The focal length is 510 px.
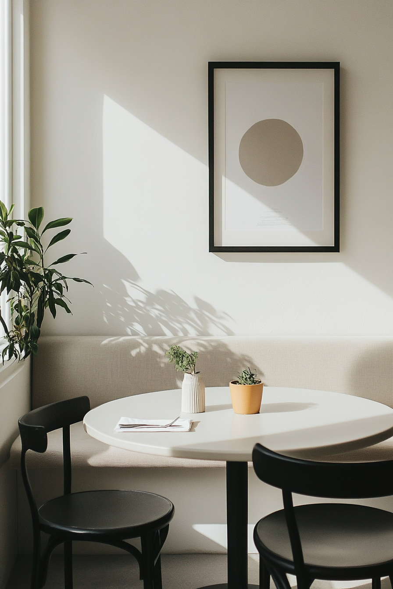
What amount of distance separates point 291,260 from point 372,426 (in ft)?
4.90

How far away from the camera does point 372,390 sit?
2725 mm

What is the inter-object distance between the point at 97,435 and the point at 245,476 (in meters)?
0.53

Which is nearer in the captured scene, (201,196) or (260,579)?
(260,579)

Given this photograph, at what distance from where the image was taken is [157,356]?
109 inches

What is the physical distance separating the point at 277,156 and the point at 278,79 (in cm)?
44

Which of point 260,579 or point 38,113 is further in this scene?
point 38,113

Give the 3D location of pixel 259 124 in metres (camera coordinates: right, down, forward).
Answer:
(0.36, -0.97, 2.90)

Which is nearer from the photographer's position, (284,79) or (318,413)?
(318,413)

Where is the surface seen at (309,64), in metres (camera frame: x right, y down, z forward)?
(0.64, -1.30, 2.87)

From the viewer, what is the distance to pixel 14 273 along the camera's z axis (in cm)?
222

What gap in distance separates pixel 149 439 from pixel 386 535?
29.4 inches

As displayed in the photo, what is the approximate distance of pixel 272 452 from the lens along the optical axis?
4.12 feet

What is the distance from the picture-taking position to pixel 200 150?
2918 millimetres

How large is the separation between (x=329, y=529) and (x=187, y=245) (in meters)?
1.78

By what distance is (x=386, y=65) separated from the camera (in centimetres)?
291

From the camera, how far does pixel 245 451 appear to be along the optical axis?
4.46 ft

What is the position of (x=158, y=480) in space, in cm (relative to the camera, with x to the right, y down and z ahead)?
(-19, 95, 260)

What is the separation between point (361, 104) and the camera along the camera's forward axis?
2.92m

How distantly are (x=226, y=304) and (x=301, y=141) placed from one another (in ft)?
3.36

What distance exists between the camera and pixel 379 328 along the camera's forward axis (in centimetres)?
294
